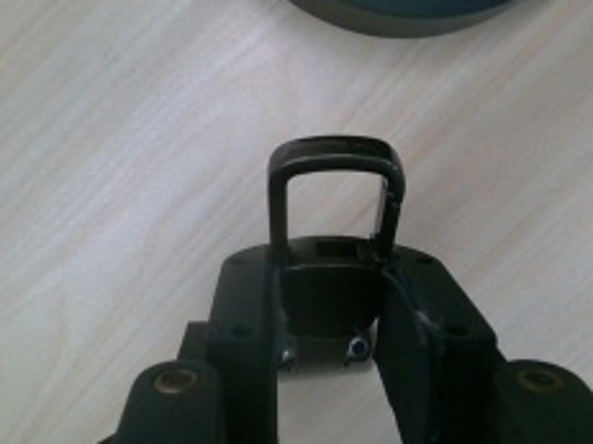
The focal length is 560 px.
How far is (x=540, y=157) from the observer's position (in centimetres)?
21.8

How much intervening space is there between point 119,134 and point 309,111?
0.07 m

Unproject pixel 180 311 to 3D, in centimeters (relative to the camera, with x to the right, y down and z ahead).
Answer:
(-4.6, 3.6, 21.6)

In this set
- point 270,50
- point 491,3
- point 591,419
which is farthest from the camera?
point 270,50

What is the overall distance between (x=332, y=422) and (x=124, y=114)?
14.6 centimetres

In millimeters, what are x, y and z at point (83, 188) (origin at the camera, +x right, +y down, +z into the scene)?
(-82, -13, 210)

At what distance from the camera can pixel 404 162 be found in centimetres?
21.6

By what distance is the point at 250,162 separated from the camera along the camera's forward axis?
21.3 centimetres

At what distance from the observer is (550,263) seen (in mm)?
222

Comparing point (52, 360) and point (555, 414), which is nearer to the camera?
point (555, 414)

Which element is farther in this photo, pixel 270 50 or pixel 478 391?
pixel 270 50

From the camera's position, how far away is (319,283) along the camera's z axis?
103 mm

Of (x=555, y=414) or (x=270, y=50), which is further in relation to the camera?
(x=270, y=50)

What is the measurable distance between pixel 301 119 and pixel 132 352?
113mm

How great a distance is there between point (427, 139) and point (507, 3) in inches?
2.05

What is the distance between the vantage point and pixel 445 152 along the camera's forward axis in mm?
216

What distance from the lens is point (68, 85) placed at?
0.679ft

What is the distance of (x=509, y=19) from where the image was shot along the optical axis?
0.699ft

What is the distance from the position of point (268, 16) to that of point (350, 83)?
0.04 m

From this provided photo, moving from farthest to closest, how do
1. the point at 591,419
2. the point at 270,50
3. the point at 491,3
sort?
the point at 270,50 → the point at 491,3 → the point at 591,419

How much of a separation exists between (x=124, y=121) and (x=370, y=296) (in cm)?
14.0

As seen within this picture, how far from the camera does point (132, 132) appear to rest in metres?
0.21

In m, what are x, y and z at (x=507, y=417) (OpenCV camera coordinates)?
(0.025, 0.023, 0.066)
